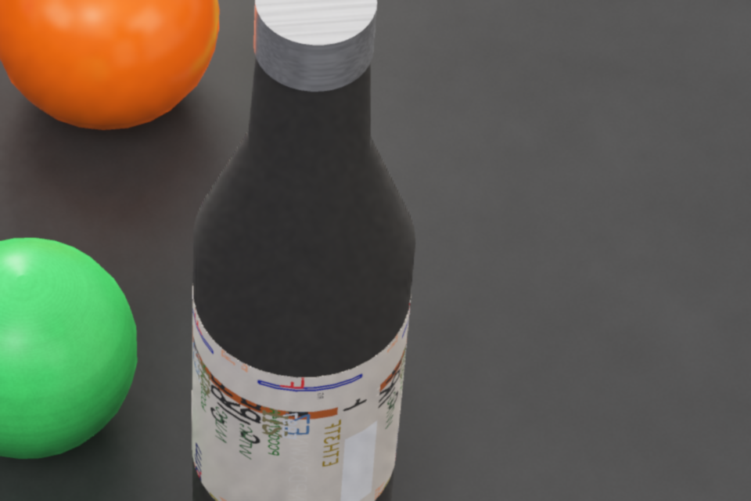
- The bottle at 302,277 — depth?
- 80.1 cm.
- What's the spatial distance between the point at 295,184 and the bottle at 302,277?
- 2.8 cm.
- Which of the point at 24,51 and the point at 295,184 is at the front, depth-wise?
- The point at 295,184.
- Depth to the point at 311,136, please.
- 77.2 cm.
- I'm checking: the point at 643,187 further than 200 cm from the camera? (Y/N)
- N.
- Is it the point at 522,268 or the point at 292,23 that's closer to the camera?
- The point at 292,23.
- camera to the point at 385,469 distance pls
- 88.7 cm.
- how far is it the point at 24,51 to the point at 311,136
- 24.0 cm.
